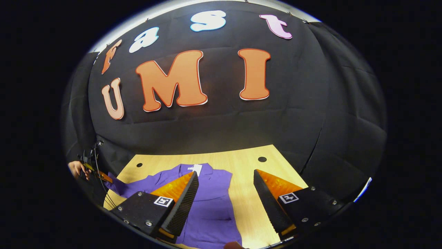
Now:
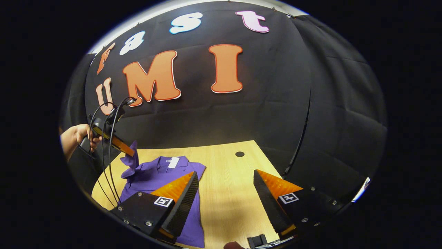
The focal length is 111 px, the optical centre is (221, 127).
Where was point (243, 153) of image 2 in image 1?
[265, 158]
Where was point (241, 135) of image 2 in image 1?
[263, 140]
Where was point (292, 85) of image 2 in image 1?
[312, 92]
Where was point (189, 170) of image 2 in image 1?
[214, 177]
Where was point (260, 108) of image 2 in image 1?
[283, 115]
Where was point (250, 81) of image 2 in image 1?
[275, 88]
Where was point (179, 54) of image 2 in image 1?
[205, 55]
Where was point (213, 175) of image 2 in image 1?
[239, 181]
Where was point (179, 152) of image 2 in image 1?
[200, 158]
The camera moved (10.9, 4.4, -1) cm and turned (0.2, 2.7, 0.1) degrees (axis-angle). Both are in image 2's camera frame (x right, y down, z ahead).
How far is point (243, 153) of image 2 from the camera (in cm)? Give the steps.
Same point in image 1: (265, 158)
Lens distortion: too large to triangulate
Estimated depth ≈ 62.9 cm
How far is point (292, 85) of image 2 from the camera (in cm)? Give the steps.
Same point in image 1: (312, 92)
Lens distortion: too large to triangulate
Estimated depth ≈ 51.1 cm
